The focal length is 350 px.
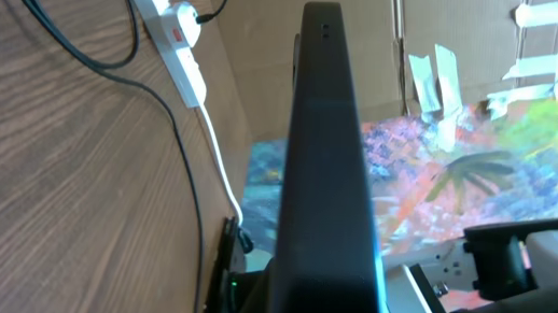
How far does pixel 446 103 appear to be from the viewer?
958mm

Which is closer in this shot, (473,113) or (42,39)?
(42,39)

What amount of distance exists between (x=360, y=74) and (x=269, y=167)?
1.252ft

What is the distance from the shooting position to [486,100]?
95.2cm

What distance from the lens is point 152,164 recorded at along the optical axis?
419mm

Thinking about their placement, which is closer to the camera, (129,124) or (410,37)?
(129,124)

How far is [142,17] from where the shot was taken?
45.7cm

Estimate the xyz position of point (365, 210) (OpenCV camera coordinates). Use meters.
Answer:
(0.015, 0.009, 0.059)

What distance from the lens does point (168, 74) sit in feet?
1.675

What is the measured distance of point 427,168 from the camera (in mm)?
1077

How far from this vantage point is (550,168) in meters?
1.070

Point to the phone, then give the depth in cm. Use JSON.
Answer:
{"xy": [323, 172], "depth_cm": 6.6}

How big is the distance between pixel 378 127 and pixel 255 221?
1.653ft

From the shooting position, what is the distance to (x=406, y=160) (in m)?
1.063

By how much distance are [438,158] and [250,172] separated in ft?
1.912

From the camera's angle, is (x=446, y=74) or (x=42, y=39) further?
(x=446, y=74)

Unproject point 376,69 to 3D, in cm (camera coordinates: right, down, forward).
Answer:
(25.8, -23.1, 91.0)

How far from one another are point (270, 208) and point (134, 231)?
2.653 feet
